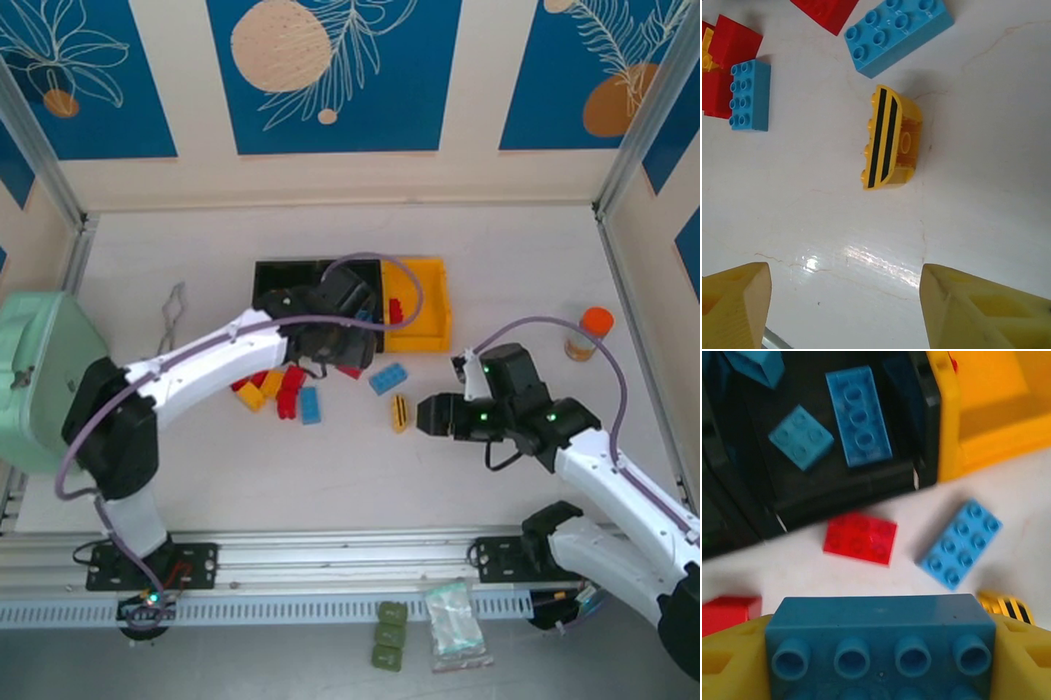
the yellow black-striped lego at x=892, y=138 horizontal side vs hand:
right
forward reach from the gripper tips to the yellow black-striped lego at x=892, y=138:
3.4 in
